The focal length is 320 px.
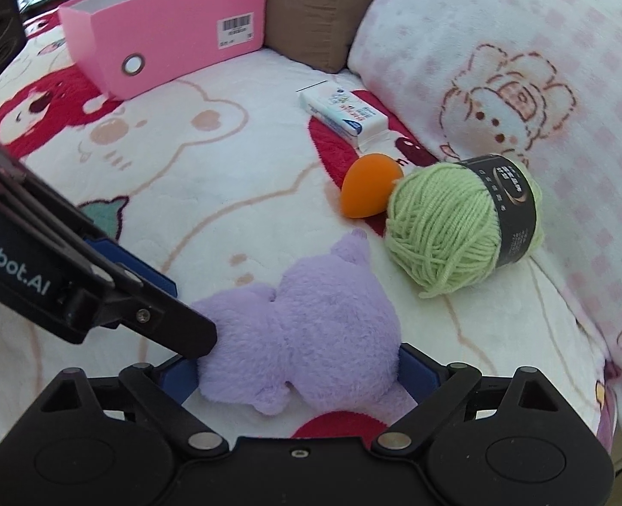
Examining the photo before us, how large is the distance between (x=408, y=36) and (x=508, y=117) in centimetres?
12.1

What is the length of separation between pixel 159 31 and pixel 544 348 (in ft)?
1.434

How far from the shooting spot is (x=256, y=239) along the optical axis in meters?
0.196

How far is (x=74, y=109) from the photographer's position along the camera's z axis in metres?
0.258

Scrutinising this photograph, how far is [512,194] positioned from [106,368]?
0.810 feet

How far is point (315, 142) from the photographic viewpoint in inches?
10.14

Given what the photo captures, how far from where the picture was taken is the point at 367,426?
142 millimetres

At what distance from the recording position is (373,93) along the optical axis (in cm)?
31.6

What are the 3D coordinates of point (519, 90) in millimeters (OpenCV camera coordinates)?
(165, -131, 189)

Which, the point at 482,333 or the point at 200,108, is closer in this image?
the point at 482,333

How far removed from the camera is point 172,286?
158 mm

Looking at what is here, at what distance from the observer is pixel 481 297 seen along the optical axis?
7.76 inches

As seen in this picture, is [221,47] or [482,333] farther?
[221,47]

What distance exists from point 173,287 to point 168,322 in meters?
0.074

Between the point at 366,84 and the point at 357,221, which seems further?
the point at 366,84

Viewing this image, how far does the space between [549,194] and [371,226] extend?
6.06 inches

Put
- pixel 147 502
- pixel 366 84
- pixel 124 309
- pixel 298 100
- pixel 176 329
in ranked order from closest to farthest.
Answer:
pixel 147 502
pixel 124 309
pixel 176 329
pixel 298 100
pixel 366 84

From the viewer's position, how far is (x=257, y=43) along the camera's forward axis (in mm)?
340

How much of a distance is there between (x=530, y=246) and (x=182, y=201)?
23.8 centimetres

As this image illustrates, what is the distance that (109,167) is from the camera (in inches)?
8.52

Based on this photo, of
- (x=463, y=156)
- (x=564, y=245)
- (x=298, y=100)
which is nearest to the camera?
(x=564, y=245)

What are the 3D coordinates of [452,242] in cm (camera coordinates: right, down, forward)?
(7.2, -0.6, 15.3)

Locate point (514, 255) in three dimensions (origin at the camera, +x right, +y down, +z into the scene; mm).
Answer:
(130, -1, 175)
